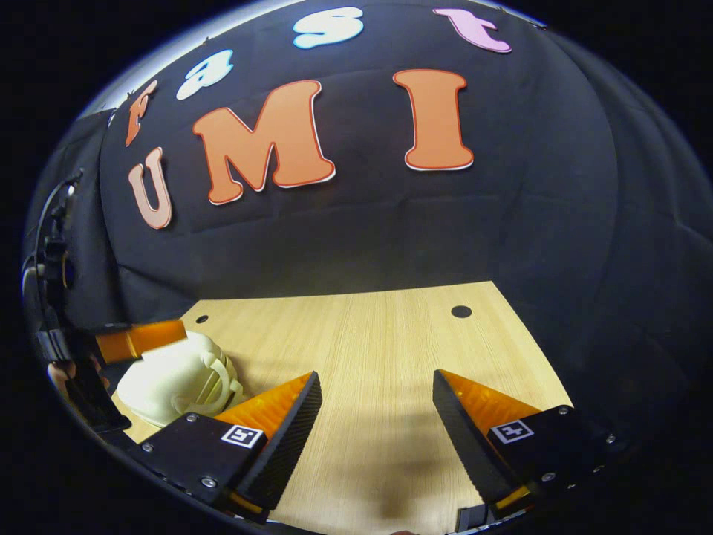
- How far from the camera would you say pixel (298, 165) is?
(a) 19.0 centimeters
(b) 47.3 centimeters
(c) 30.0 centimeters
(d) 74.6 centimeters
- (b)
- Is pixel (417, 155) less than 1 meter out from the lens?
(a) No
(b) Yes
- (b)
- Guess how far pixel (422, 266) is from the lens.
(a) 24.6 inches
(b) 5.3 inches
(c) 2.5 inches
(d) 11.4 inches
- (a)
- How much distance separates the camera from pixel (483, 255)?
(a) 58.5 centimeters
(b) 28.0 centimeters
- (a)
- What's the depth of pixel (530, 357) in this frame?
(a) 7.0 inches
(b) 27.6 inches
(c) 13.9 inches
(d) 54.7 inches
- (c)
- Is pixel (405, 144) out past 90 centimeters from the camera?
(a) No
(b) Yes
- (a)
